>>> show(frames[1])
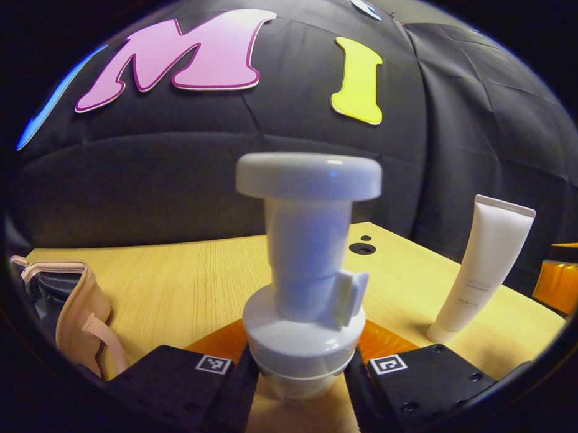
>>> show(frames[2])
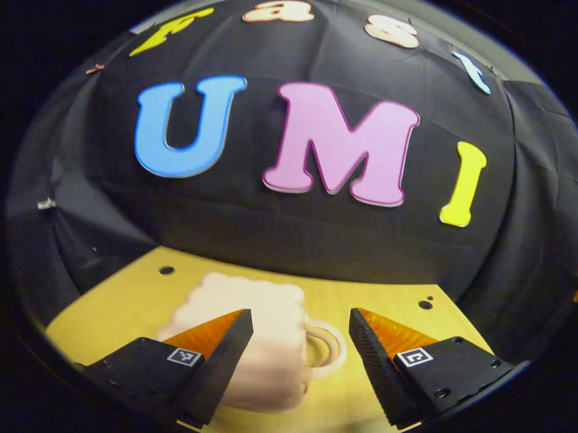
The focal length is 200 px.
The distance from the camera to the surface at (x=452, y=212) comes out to 47.0 cm.
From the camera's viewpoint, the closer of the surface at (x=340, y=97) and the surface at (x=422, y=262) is the surface at (x=340, y=97).
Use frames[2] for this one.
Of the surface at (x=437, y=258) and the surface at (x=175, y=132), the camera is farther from the surface at (x=437, y=258).
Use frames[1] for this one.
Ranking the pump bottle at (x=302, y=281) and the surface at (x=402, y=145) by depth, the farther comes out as the surface at (x=402, y=145).
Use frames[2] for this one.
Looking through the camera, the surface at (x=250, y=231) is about 51.2 cm away.
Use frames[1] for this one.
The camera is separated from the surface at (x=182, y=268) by 29.2 cm.
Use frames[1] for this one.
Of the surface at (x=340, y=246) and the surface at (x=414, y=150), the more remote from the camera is the surface at (x=414, y=150).
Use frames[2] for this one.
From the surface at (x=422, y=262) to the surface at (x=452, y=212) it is 22.0 cm.
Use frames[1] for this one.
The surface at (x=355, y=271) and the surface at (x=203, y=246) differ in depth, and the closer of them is the surface at (x=355, y=271).
